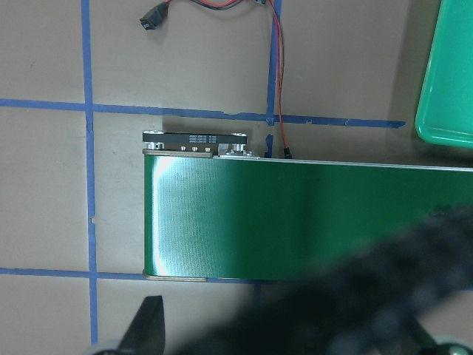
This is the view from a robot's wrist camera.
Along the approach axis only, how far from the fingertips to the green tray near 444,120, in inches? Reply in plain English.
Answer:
Measured along the approach axis, the fingertips are short of the green tray near 444,120 by 12.6 inches.
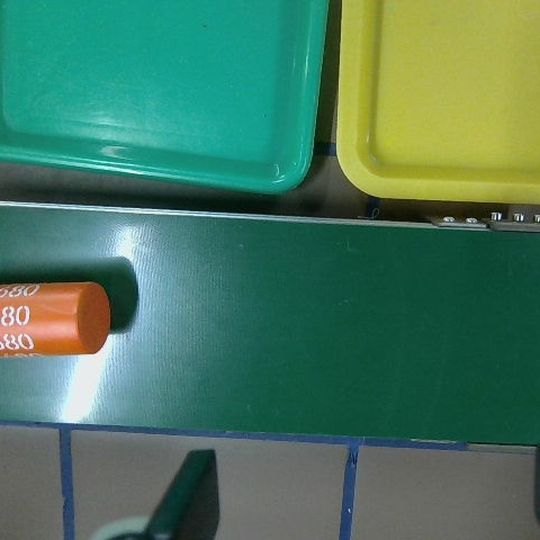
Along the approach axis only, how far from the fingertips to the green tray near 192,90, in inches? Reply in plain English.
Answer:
Measured along the approach axis, the fingertips are short of the green tray near 192,90 by 9.4 inches.
